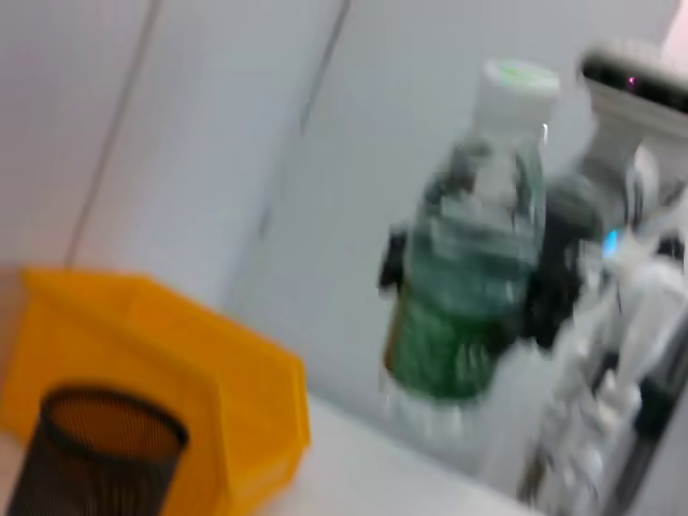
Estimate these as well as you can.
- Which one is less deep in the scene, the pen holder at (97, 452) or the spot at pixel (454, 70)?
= pen holder at (97, 452)
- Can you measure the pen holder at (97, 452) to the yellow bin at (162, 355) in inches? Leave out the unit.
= 5.2
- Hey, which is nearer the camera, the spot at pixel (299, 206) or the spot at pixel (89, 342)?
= spot at pixel (89, 342)
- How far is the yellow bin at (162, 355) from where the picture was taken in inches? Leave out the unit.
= 17.7
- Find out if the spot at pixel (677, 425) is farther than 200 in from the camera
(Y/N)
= N
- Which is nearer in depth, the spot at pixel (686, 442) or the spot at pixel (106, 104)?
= spot at pixel (106, 104)
